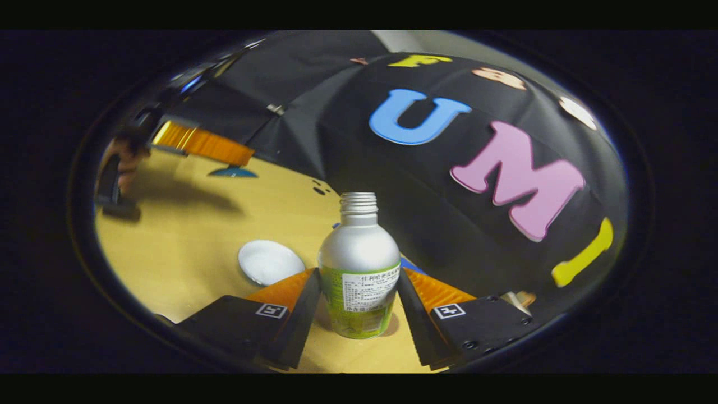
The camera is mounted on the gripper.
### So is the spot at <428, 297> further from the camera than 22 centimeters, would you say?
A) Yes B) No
B

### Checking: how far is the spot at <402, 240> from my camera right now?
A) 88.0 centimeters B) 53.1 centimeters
B

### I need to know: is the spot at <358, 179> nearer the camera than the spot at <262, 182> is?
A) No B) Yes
A

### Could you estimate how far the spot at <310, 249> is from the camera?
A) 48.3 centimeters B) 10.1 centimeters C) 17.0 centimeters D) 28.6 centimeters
D

